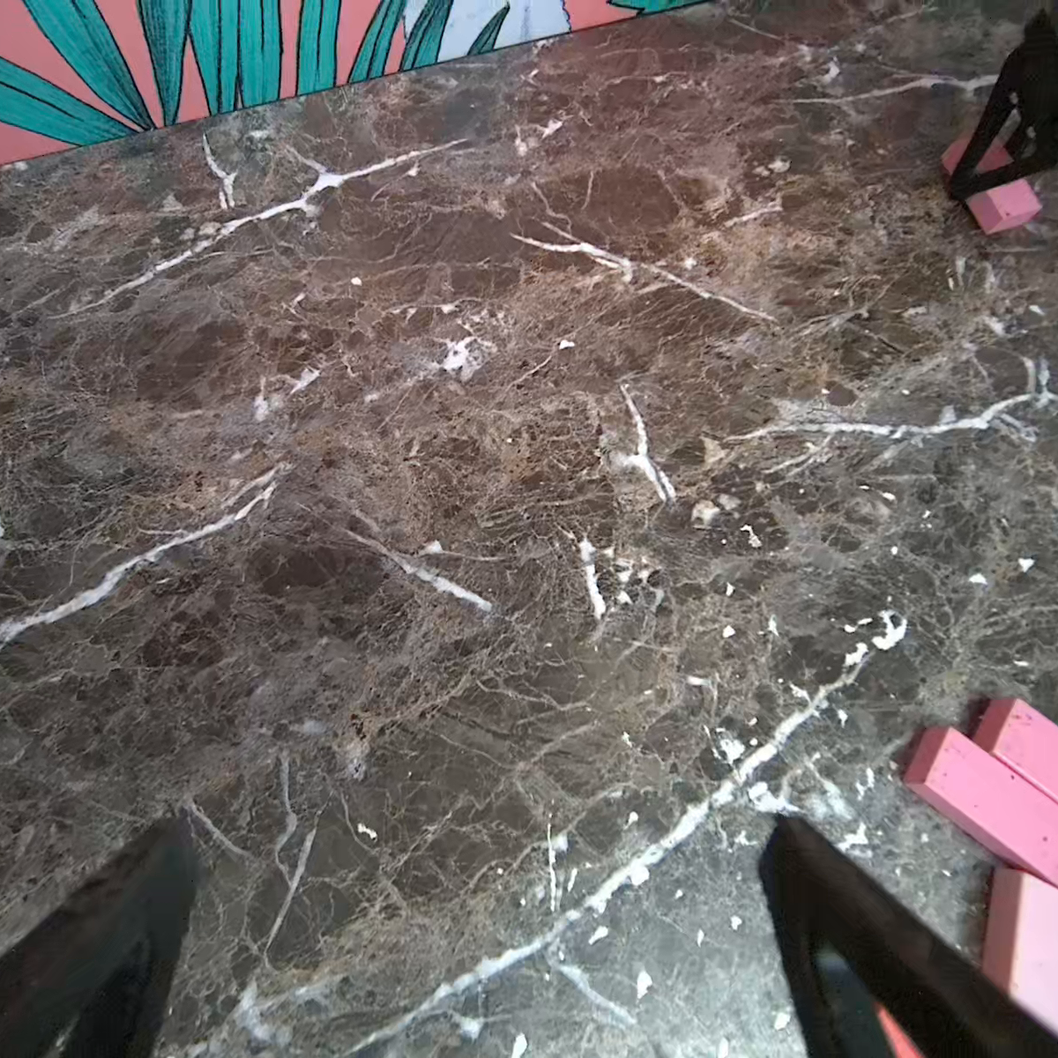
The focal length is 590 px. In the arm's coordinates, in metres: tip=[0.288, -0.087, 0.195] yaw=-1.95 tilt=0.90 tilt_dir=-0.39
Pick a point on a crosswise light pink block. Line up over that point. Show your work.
Crosswise light pink block: at (1045, 927)
Where the gripper would land: (472, 822)
Error right in the picture: about 0.224 m
Error up in the picture: about -0.037 m
Picture right, in the arm's axes = (cos(yaw), sin(yaw)) = (cos(-1.95), sin(-1.95)) = (-0.370, -0.929)
Picture up, in the arm's axes = (-sin(yaw), cos(yaw)) = (0.929, -0.370)
Move = error right * picture right + error up * picture up = 0.224 * (-0.370, -0.929) + (-0.037) * (0.929, -0.370) = (-0.117, -0.194) m
New position = tip + move = (0.288, -0.087) + (-0.117, -0.194) = (0.171, -0.281) m
Length of the move = sqrt((-0.117)^2 + (-0.194)^2) = 0.227 m
Lined up to begin with (within 0.02 m)? 0.227 >= 0.02, so no
